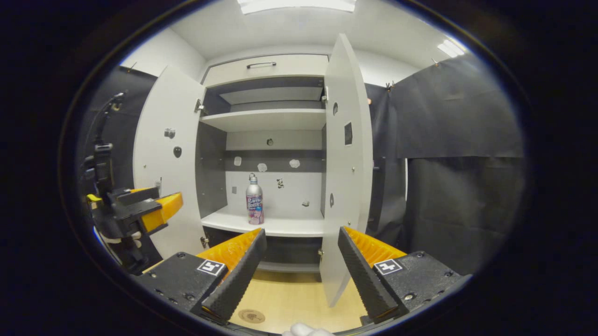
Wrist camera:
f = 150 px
Estimate the distance between the camera and the spot at column 352, row 148. A rough figure will do.
approximately 9 inches
Less than 13 inches between the lens and the bottle at pixel column 254, row 205?
nope
Estimate the camera's range to the spot at column 279, row 226. A rough figure will do.
approximately 20 inches
So how far is the spot at column 352, row 148 from the bottle at pixel column 254, row 205? A rough figure will do.
approximately 16 inches
How far does the spot at column 288, row 222 lie from the point of view of this shot? A rough figure will do.
approximately 21 inches
What distance separates the spot at column 300, row 246 from the camera? A rough figure will do.
approximately 26 inches
